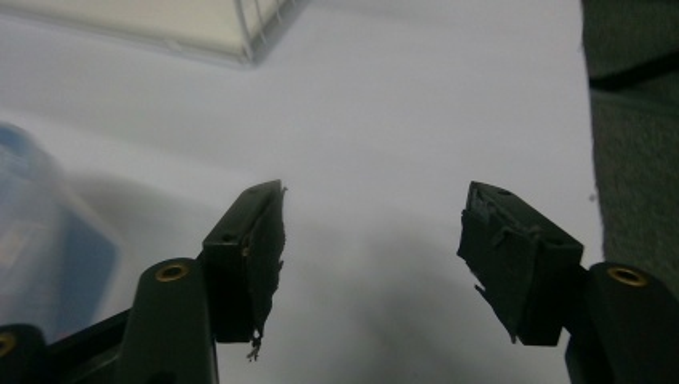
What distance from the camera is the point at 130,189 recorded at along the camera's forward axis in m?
0.176

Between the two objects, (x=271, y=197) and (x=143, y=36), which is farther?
(x=143, y=36)

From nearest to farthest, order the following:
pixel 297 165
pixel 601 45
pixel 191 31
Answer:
pixel 297 165
pixel 191 31
pixel 601 45

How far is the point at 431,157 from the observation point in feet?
0.601

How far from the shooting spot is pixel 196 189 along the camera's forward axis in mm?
176

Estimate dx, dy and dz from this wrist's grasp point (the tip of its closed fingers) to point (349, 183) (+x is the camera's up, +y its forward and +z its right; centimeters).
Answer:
(1.3, 6.3, -0.3)

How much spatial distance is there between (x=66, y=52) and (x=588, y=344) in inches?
12.60

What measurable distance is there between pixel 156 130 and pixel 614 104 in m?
1.404

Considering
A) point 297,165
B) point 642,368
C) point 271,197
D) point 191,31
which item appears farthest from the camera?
point 191,31

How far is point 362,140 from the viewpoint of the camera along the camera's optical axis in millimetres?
191

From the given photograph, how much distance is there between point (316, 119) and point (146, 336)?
0.162 metres

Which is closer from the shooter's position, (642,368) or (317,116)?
(642,368)

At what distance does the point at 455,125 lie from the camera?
7.71 inches

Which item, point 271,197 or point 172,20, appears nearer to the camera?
point 271,197

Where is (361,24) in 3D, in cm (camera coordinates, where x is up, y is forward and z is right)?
(12.2, 25.2, 1.7)

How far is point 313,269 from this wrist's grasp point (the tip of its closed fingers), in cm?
5.1

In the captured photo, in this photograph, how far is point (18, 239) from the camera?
16.1 cm

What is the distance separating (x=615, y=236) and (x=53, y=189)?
1127 millimetres

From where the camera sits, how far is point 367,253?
155 mm

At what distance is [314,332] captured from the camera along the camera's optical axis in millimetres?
138

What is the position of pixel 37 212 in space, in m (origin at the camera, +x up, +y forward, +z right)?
(-0.009, 0.170, -0.148)

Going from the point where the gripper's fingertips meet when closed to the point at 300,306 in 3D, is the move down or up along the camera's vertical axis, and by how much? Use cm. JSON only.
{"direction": "down", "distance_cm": 3.9}

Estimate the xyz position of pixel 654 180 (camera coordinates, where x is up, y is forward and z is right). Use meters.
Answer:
(0.037, 0.976, 0.894)

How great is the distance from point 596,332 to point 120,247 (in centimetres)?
17.6

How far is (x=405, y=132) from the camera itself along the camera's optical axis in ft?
0.636

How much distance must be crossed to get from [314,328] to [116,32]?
0.243 m

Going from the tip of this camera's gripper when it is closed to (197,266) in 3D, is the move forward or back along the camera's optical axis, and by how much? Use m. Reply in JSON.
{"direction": "back", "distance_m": 0.042}
